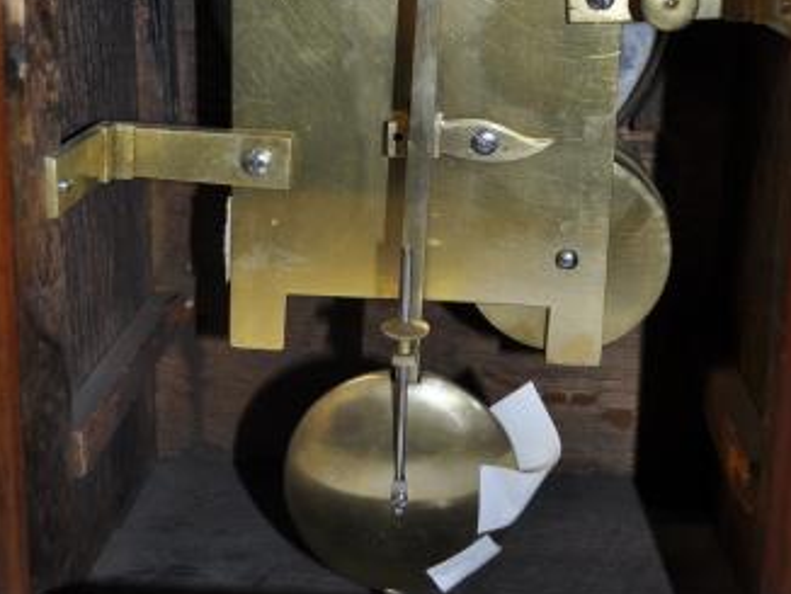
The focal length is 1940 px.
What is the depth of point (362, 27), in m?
0.52
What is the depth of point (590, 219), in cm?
53.0
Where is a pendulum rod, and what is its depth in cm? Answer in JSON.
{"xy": [418, 93], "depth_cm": 50.9}
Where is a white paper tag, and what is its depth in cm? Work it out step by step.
Location: (530, 427)
Edges: (515, 391), (547, 466)
Span in the image = sqrt((547 - 515)**2 + (466 - 391)**2) = 82 px
Physical span ~ 2.3 cm
Distance = focal length * physical span / span in the image = 1940 * 2.3 / 82 = 54.4 cm
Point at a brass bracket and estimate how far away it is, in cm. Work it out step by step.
Location: (166, 158)
Edges: (47, 166), (292, 151)
Span in the image = sqrt((292 - 47)**2 + (166 - 151)**2) = 245 px
Physical span ~ 6.6 cm
Distance = focal length * physical span / span in the image = 1940 * 6.6 / 245 = 52.3 cm
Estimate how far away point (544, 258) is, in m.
0.53
